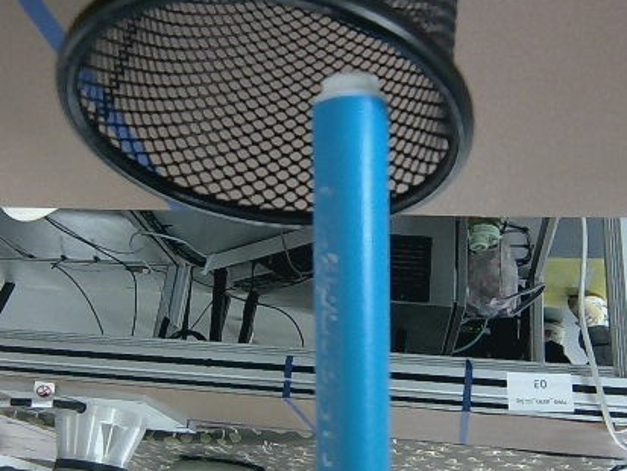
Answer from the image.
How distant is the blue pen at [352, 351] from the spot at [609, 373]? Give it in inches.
I'd say 35.1 in.
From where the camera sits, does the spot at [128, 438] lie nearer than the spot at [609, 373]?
No
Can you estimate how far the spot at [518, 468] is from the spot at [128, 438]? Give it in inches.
About 27.0 in, straight-line.
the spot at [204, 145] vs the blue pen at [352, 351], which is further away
The spot at [204, 145] is further.
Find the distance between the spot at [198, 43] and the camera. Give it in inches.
7.4 in.
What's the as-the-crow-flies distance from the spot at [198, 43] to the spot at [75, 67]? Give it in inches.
Estimated: 2.1 in.
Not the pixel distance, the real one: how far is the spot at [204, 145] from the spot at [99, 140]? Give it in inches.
Around 1.4 in, point to point.
